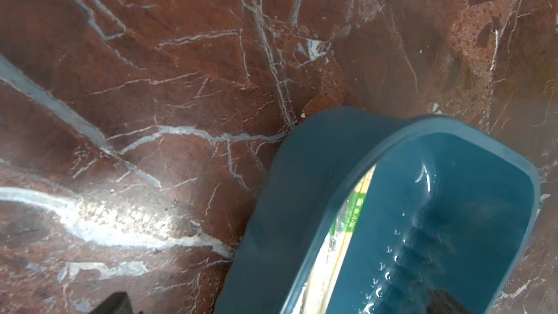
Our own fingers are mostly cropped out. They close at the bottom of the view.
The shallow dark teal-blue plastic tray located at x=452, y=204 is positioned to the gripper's right.
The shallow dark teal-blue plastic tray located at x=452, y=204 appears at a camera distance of twenty-one centimetres.
